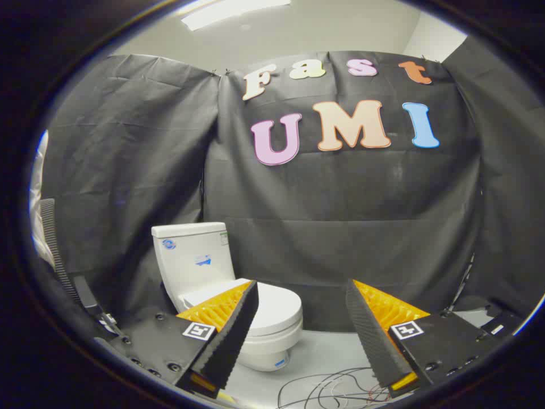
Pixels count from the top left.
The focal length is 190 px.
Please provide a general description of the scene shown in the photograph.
A white toilet stands on a pale floor in front of dark sheeting hung as a backdrop, with colourful letters fixed to it. Two gripper fingers with yellow and black parts extend into the view from below, and some thin cables lie on the floor.
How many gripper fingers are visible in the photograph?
Two gripper fingers
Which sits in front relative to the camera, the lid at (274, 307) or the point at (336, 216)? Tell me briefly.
The lid, I think.
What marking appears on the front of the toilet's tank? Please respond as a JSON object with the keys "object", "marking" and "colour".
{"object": "toilet tank", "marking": "small printed marks or stickers", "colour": "blue"}
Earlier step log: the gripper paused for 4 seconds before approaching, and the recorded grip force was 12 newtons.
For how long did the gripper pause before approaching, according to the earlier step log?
4 seconds
